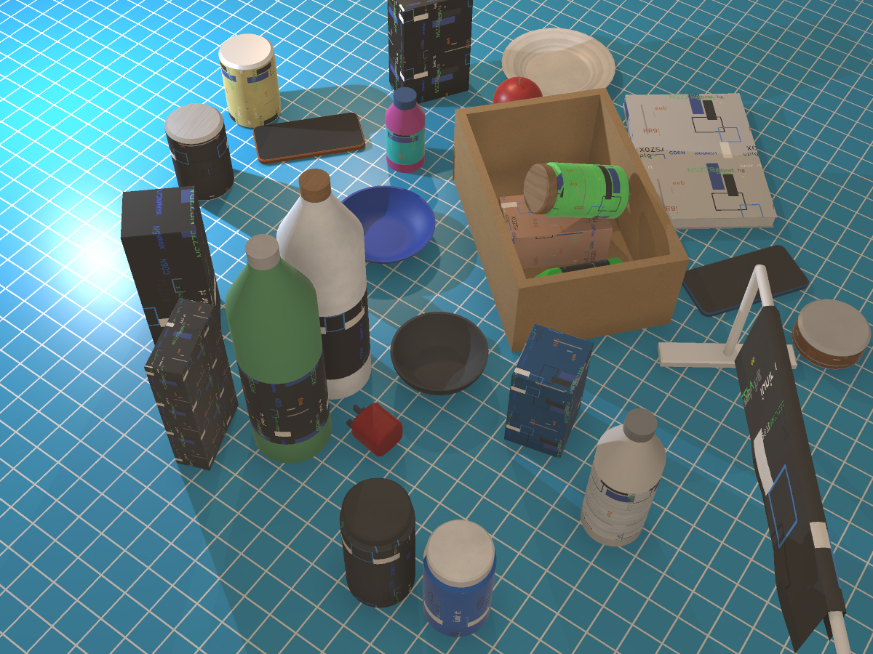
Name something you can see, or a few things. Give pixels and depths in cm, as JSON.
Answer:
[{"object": "bowl", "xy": [391, 222], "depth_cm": 142.9}, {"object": "plug", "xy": [375, 429], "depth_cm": 119.7}]

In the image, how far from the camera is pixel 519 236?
133.8 centimetres

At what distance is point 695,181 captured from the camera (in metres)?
1.460

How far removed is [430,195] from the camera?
1.466m

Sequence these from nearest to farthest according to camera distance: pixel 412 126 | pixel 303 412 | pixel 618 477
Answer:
pixel 618 477, pixel 303 412, pixel 412 126

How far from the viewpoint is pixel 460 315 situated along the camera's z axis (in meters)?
1.343

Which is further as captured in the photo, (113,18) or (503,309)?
(113,18)

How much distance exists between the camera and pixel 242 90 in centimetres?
148.2

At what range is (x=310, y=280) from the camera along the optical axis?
1096 mm

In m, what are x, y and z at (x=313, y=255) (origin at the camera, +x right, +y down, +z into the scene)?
(-0.120, -0.070, 1.075)

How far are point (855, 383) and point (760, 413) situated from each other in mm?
226

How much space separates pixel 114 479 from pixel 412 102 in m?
0.595

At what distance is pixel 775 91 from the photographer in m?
1.602

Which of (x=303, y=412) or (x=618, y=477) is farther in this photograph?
(x=303, y=412)

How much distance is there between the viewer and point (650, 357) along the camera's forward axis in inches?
51.51

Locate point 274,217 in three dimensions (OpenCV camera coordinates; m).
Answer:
(-0.211, -0.143, 1.437)

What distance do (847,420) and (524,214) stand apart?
1.474 feet

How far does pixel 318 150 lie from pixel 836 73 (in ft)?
2.548
